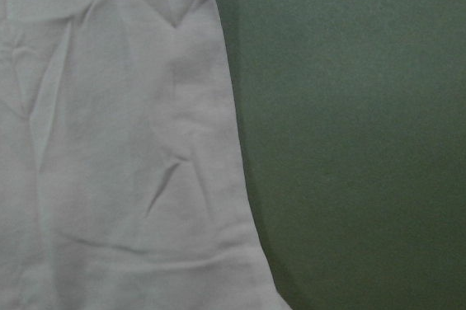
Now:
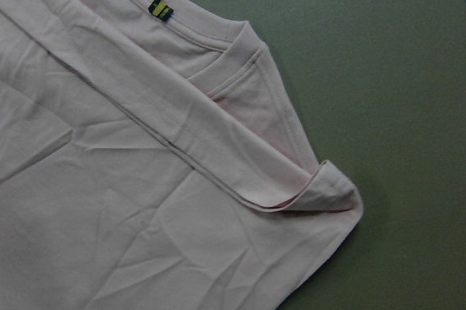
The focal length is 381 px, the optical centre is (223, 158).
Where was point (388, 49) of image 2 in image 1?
out of view
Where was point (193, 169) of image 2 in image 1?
out of view
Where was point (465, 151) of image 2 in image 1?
out of view
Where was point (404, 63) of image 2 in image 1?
out of view
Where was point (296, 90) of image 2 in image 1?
out of view
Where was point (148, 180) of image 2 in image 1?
out of view
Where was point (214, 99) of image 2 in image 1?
out of view
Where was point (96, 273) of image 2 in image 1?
out of view
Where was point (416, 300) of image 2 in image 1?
out of view
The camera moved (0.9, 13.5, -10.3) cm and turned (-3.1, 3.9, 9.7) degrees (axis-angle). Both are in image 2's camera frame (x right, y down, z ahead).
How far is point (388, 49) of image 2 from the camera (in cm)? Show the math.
Same point in image 1: out of view, so can't triangulate
Depth ~ 25.9 cm
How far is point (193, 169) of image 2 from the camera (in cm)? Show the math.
Same point in image 1: out of view, so can't triangulate
Depth ~ 27.8 cm
